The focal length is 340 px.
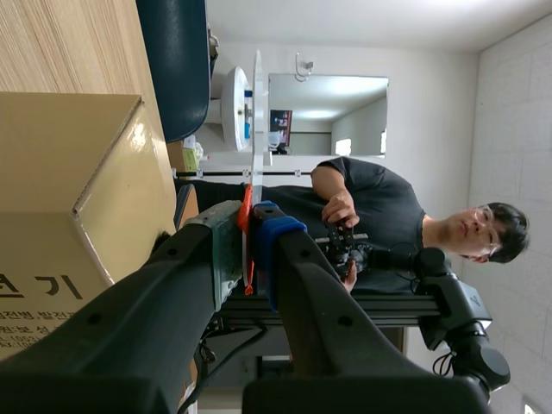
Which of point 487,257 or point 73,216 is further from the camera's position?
point 487,257

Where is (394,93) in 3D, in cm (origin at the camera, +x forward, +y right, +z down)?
(244.4, 82.5, -81.1)

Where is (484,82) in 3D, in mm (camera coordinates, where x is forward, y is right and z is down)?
(2378, 1449, -876)

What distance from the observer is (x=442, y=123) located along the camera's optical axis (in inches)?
97.03

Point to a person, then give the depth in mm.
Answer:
(388, 220), 1077 mm

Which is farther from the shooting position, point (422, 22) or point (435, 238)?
point (422, 22)

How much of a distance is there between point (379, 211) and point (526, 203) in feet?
4.890

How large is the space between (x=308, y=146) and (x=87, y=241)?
2.769 m

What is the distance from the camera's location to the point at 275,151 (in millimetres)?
2749

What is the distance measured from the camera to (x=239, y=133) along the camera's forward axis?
227.0 centimetres

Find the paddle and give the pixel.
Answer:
(256, 113)

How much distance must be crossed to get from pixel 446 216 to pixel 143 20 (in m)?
2.548

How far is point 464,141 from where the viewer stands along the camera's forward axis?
2477 mm

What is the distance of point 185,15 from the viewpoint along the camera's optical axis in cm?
50.6

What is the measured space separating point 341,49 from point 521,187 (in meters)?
1.494

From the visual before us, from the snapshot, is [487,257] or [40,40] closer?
[40,40]

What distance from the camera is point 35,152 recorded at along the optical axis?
15.1 cm

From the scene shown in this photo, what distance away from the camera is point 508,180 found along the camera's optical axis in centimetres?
215.4

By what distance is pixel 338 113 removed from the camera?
2.877 metres
